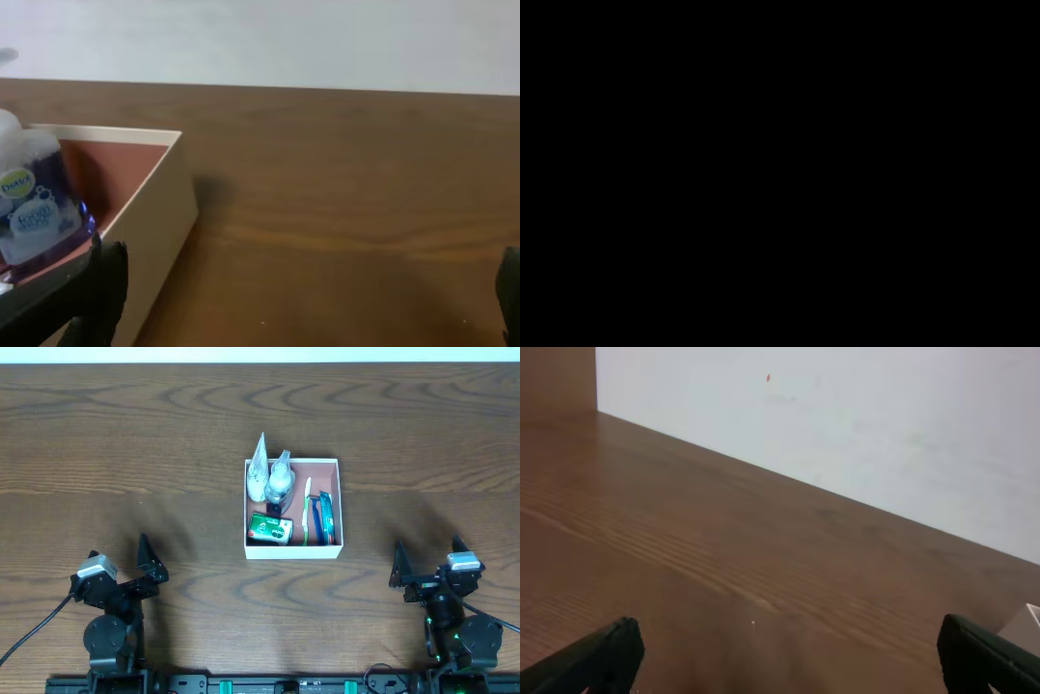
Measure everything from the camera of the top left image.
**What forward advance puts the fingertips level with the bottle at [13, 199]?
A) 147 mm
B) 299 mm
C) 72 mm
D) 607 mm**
A

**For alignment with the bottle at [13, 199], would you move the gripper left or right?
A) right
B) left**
B

